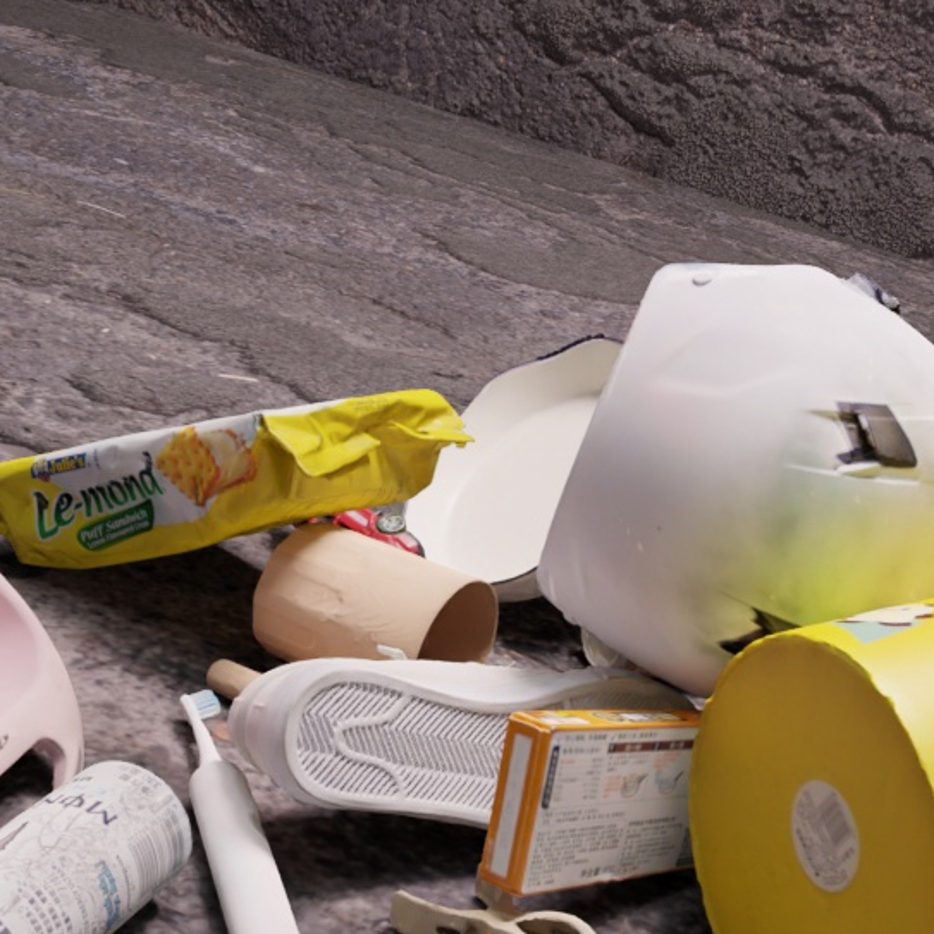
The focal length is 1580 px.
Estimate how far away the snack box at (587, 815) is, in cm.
72.0
